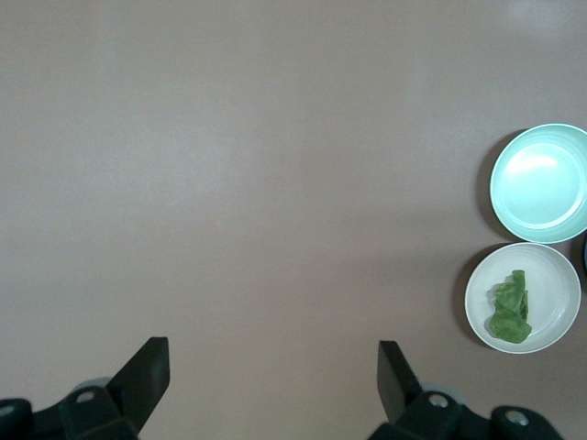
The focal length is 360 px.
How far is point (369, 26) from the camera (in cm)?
58.3
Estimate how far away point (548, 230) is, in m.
0.602
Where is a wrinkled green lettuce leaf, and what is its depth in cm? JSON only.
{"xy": [508, 323], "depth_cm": 60.6}
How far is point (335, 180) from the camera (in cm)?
61.0
